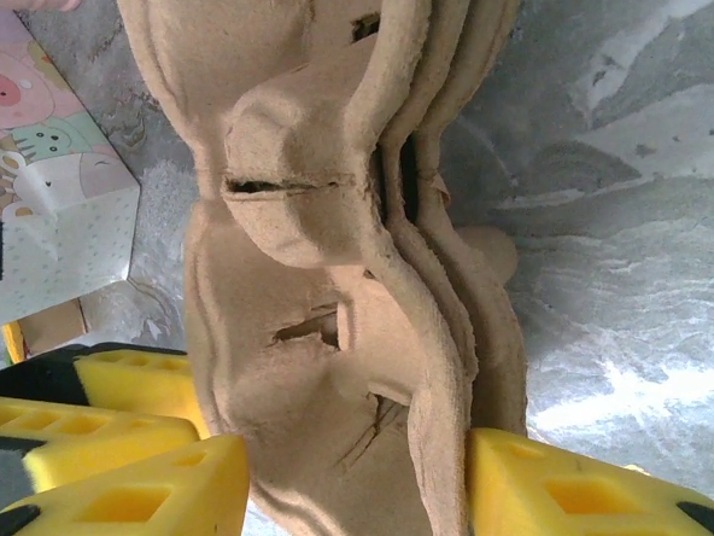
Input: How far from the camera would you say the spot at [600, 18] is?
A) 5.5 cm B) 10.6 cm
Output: B)
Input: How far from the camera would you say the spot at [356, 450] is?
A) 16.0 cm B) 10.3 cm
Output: B)
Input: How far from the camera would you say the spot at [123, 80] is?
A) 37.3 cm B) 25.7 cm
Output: B)
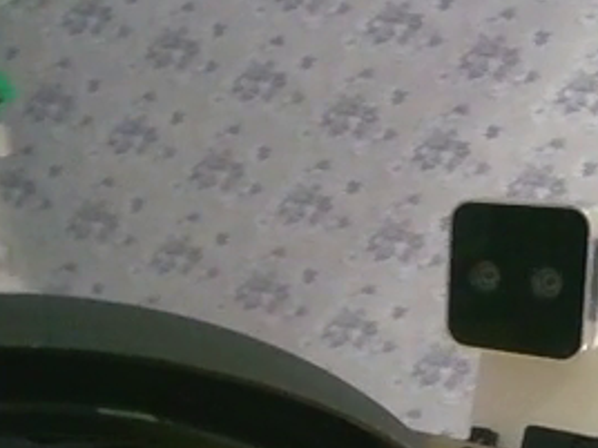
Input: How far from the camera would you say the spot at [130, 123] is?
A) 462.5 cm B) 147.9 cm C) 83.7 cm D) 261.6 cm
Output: C)
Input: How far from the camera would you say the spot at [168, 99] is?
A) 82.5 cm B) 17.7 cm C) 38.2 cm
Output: A)
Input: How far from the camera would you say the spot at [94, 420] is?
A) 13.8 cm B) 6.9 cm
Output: B)
